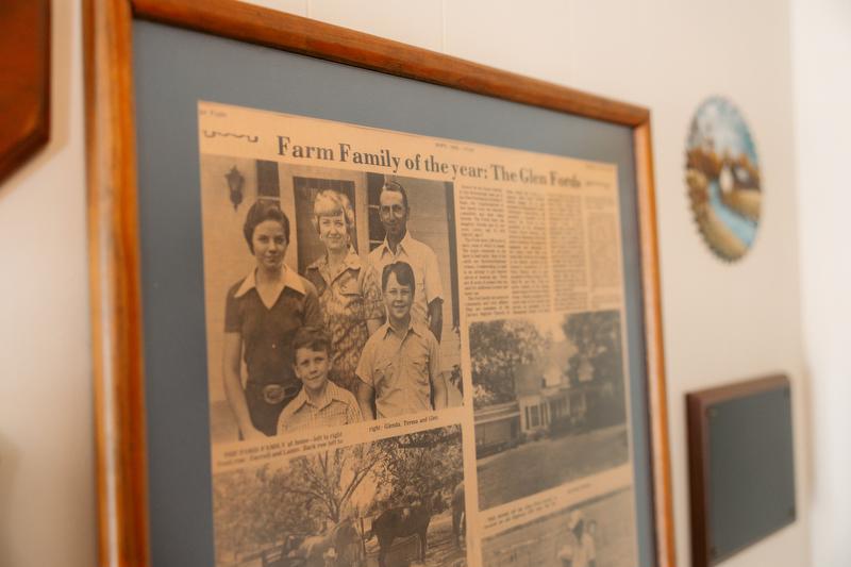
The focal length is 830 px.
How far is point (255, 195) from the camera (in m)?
0.56
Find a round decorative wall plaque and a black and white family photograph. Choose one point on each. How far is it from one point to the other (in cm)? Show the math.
Round decorative wall plaque: pixel (723, 178), depth ~ 91.4 cm
Black and white family photograph: pixel (327, 296), depth ~ 58.3 cm
Difference across the image ~ 41.8 cm
Depth difference = 91.4 - 58.3 = 33.1 cm
Straight-line distance = sqrt(difference across the image**2 + depth difference**2) = sqrt(41.8**2 + 33.1**2) = 53.3 cm
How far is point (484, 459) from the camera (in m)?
0.66
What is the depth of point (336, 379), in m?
0.59
